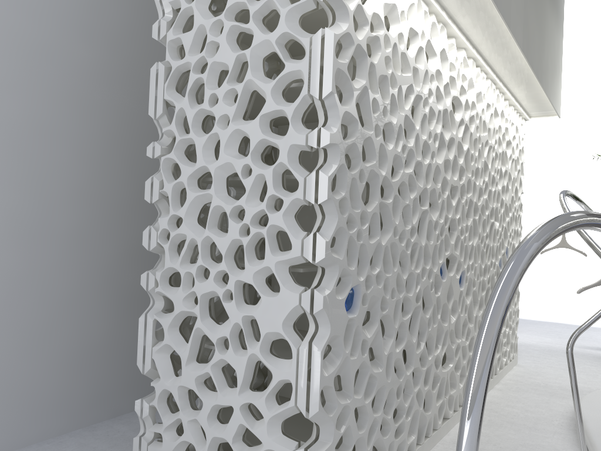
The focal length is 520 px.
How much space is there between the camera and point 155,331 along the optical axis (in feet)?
10.2

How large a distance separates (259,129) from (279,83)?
25 centimetres

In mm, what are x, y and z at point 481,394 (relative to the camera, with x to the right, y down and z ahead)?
(501, 467, 1440)

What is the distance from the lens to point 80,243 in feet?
12.8

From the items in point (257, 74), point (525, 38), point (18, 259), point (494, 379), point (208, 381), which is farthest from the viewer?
point (494, 379)

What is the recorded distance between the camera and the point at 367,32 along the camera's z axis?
274 centimetres

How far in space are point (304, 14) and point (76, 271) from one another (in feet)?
8.24

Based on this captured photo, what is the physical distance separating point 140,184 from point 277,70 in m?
1.47

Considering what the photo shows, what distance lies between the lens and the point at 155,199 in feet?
10.0

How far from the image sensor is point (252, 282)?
265 cm

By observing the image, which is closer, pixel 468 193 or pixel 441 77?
pixel 441 77

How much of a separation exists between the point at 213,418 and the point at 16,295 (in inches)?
66.8

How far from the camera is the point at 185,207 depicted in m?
2.92

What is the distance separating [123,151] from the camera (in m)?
4.20

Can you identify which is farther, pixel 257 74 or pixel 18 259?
pixel 18 259

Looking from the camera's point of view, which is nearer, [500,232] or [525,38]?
[525,38]

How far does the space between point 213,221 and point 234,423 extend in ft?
3.50

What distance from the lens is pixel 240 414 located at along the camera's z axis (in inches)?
105

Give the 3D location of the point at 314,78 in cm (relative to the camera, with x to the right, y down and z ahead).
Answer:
(7, -70, 249)

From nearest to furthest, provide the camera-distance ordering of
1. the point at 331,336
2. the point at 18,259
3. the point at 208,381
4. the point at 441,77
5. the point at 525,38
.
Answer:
the point at 331,336 < the point at 208,381 < the point at 18,259 < the point at 441,77 < the point at 525,38

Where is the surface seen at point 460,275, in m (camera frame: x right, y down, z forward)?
(1.33, 0.41, 4.34)

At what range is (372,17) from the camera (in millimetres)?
2863

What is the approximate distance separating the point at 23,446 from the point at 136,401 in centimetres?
114
